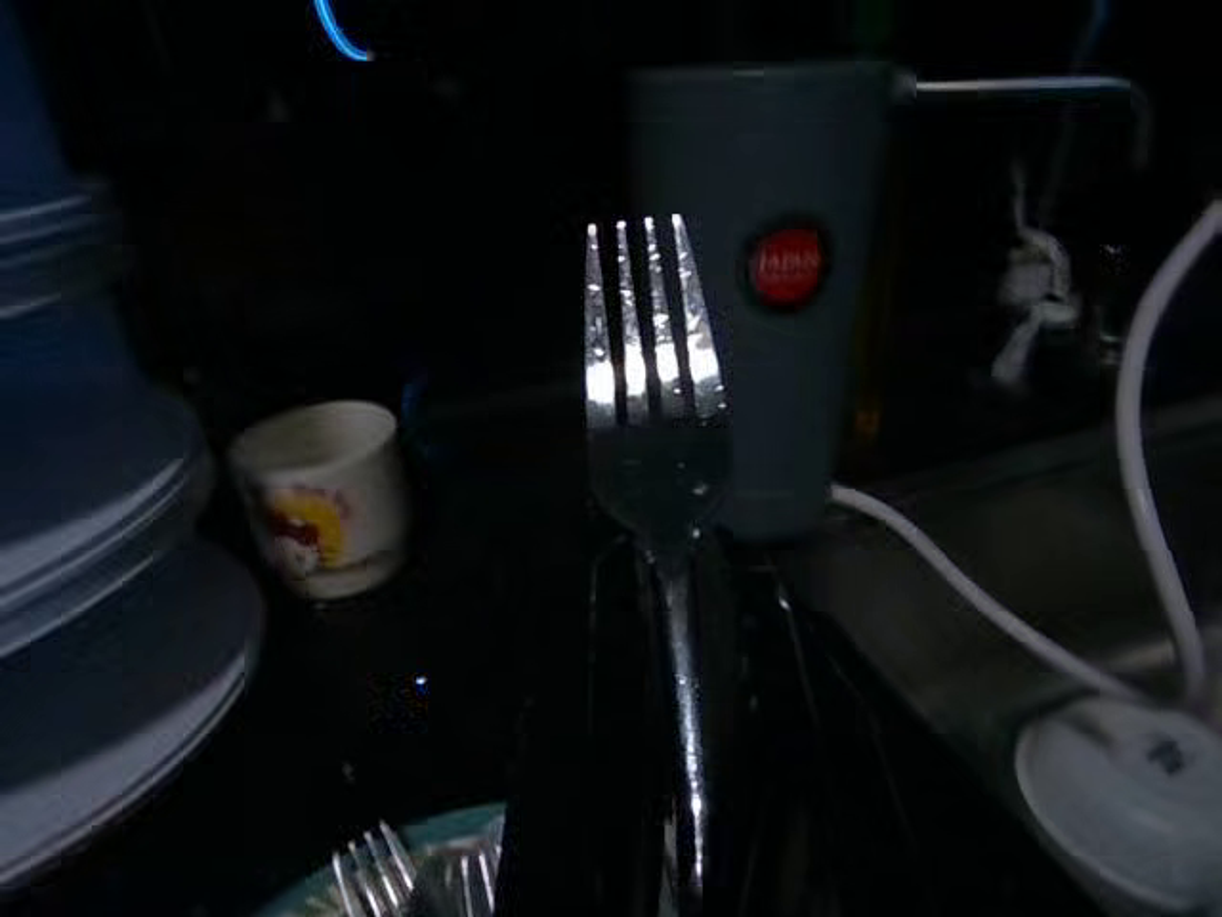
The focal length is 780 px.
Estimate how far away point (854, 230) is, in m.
0.384
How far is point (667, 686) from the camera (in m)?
0.081
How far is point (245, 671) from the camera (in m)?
0.349
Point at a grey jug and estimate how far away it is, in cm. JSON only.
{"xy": [764, 289], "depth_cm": 37.9}
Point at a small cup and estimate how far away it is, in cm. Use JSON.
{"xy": [323, 497], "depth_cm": 39.7}
